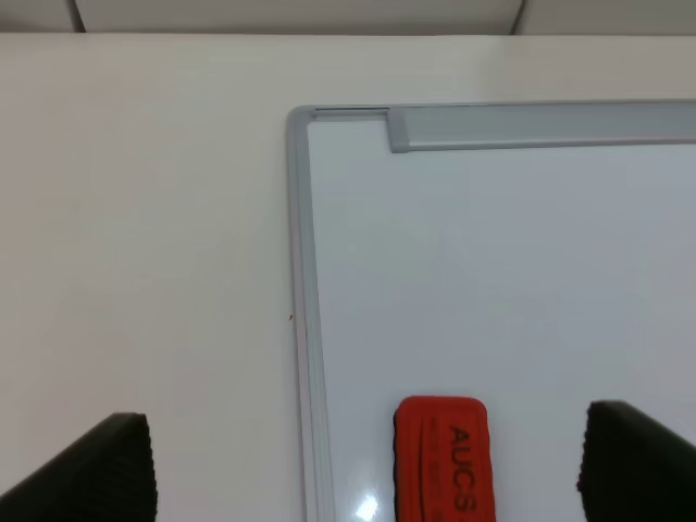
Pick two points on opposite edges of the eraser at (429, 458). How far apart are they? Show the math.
True span ≈ 4.9 cm
Endpoints: (395, 458), (489, 458)
Span in the image = 489 - 395 = 94 px
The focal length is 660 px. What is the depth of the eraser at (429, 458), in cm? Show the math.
Distance from the camera = focal length × true span / span in the image = 660 × 4.9 / 94 = 34.4 cm
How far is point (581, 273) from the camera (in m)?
0.430
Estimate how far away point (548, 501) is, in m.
0.353
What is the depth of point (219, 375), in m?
0.382
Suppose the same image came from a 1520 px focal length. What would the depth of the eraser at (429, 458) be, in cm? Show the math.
Distance from the camera = focal length × true span / span in the image = 1520 × 4.9 / 94 = 79.2 cm
